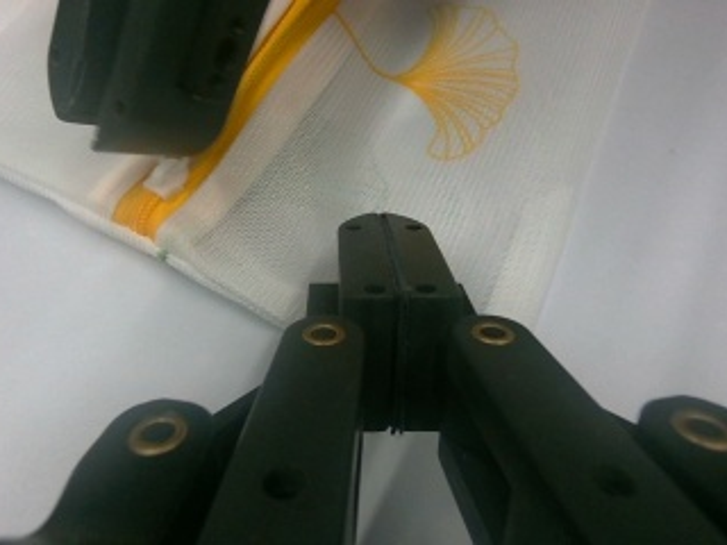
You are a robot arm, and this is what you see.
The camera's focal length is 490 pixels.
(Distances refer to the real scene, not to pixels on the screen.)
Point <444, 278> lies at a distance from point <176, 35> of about 2.5 in.
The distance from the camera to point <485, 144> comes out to 5.1 in.
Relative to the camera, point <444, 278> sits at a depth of 2.7 in.
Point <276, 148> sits 4.9 in from the camera.
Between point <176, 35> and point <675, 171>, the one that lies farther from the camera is point <675, 171>.
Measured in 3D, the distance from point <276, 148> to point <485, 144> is 2.1 in.
